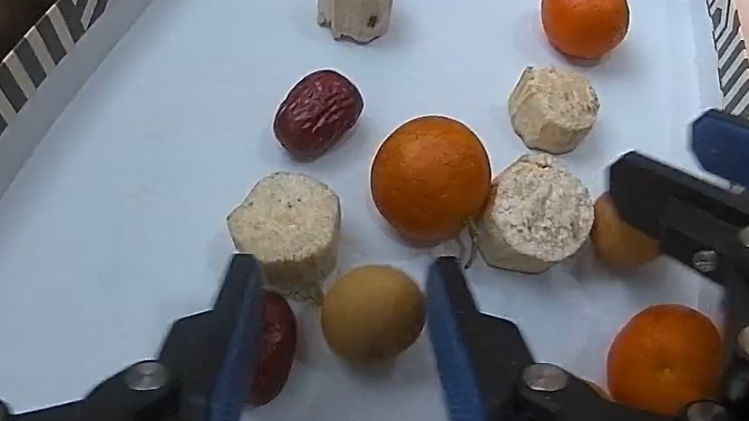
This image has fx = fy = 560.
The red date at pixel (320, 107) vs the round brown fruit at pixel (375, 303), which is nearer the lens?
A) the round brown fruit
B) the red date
A
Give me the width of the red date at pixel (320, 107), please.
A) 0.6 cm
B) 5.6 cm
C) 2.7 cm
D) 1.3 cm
C
